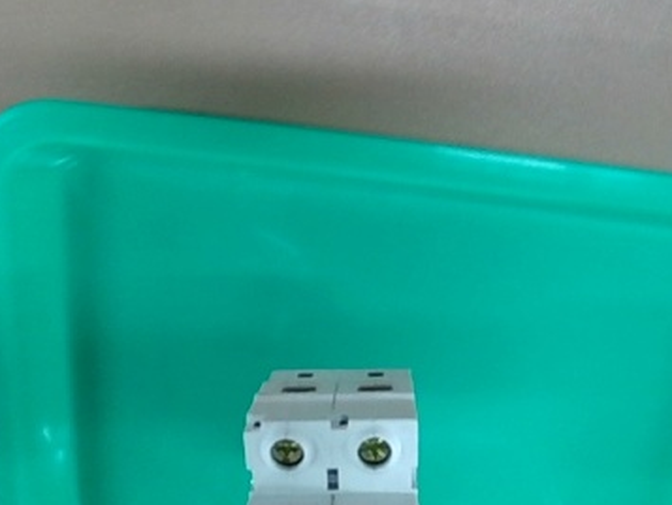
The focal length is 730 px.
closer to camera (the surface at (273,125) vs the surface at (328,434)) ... surface at (328,434)
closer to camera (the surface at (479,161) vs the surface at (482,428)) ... surface at (479,161)
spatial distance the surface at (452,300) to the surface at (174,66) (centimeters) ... 13.8
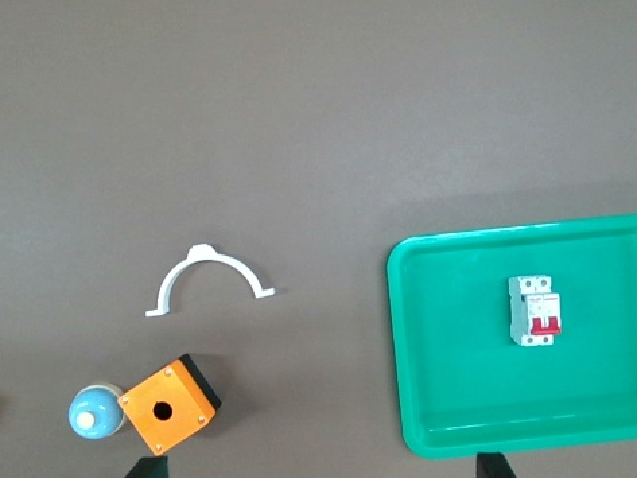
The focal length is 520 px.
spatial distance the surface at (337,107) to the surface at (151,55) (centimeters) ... 22.2
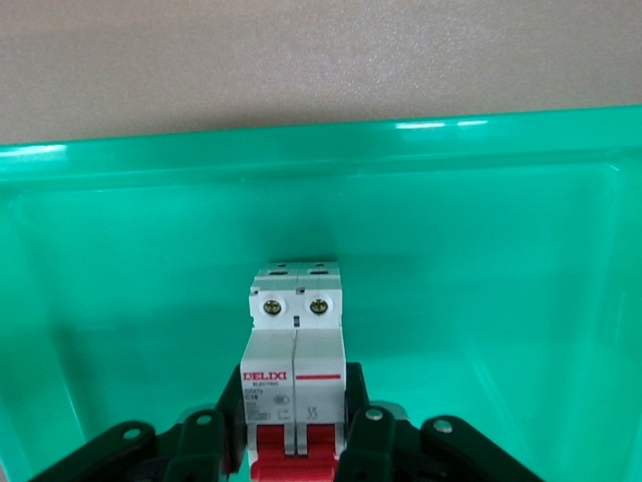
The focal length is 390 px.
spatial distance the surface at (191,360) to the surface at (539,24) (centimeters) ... 22.5
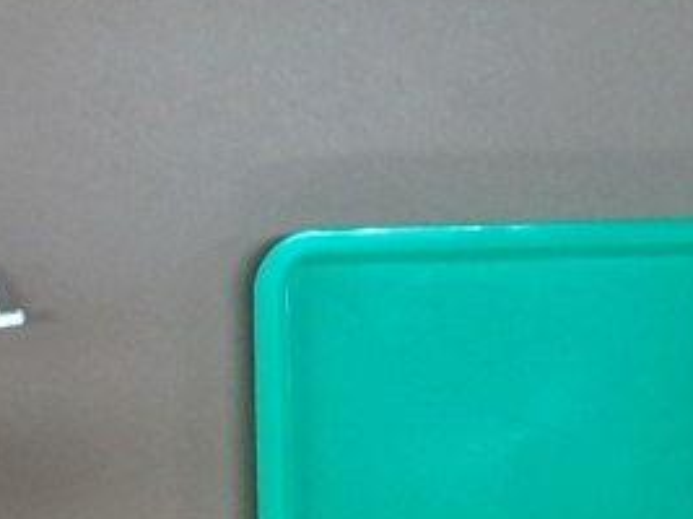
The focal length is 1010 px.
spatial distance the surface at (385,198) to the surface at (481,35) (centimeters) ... 11.2
